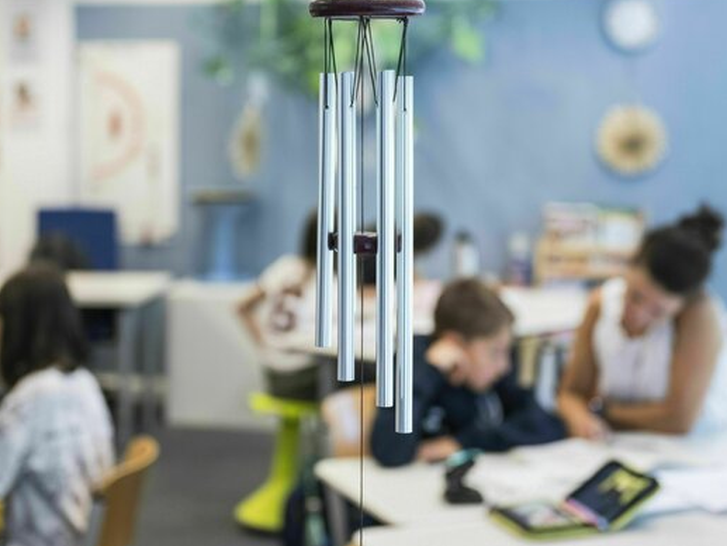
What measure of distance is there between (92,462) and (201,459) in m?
3.09

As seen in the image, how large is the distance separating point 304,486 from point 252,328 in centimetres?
217

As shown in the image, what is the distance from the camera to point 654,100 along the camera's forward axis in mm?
7387

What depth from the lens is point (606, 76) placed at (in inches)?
293

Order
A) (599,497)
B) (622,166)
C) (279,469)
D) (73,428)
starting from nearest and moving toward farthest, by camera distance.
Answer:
(599,497) → (73,428) → (279,469) → (622,166)

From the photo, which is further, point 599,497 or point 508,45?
point 508,45

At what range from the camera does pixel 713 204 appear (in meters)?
7.36

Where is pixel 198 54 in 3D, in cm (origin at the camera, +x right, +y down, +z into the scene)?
(-98, -130, 787)

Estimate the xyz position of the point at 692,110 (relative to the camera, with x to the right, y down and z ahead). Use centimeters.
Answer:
(183, -90, 735)

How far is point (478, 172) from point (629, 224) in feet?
2.98

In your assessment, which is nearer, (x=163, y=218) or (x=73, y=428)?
(x=73, y=428)

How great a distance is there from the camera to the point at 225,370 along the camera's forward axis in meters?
7.35

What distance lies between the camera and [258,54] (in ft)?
24.3

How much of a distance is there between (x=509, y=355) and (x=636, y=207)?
3687 millimetres

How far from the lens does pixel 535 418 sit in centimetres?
367

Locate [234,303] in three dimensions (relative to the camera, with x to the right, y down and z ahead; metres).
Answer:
(-0.71, 0.17, 7.27)

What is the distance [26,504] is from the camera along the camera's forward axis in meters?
3.53

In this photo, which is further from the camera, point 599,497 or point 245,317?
point 245,317

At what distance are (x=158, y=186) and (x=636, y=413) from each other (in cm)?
469

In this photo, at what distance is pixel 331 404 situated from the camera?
3695mm

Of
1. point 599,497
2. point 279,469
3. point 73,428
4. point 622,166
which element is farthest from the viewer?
point 622,166

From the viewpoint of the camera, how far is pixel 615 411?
12.8 feet

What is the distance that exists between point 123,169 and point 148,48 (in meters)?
0.74
